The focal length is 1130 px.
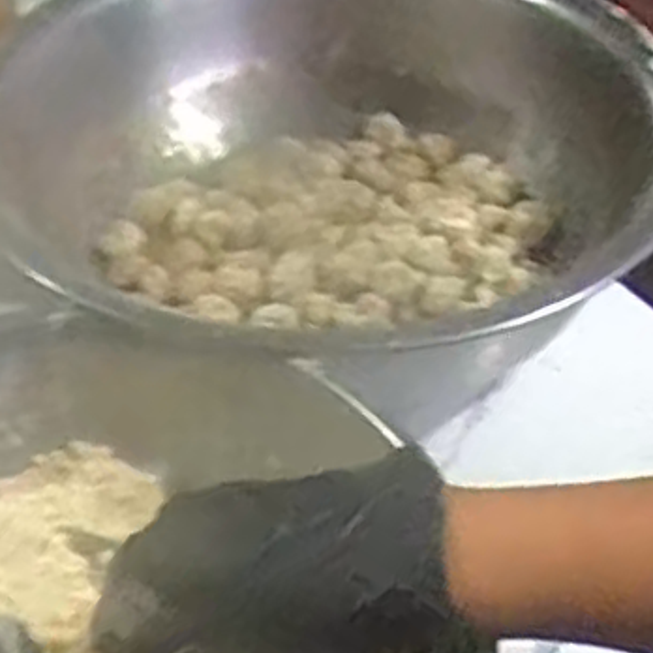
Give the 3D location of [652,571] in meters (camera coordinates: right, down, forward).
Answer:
(0.097, 0.073, 0.345)

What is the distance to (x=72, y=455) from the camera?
531 millimetres

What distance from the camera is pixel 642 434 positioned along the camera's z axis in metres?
0.63

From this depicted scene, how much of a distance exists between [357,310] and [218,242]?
111mm

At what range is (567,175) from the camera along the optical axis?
754mm

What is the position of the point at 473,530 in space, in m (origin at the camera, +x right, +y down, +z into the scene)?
(0.045, 0.062, 0.349)

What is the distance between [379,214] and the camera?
0.71 m

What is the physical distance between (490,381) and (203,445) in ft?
0.56

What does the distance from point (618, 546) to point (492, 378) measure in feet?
0.87

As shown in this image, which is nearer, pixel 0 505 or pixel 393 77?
pixel 0 505

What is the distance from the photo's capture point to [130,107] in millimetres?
724

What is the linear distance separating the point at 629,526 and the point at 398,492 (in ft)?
0.23

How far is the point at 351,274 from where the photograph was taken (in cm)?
65.9

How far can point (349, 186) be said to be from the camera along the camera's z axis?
28.66 inches

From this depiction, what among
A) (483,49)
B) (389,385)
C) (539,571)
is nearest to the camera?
(539,571)

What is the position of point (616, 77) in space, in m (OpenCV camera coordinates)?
(0.168, -0.145, 0.664)

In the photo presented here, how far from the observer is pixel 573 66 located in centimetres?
69.3

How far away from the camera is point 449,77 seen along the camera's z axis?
0.76 m

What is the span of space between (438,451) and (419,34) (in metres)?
0.29

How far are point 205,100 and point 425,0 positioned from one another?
6.76 inches

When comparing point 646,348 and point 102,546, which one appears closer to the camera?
point 102,546

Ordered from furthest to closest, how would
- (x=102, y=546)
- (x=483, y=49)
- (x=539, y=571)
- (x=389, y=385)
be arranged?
(x=483, y=49), (x=389, y=385), (x=102, y=546), (x=539, y=571)

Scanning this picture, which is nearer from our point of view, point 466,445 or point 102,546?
point 102,546
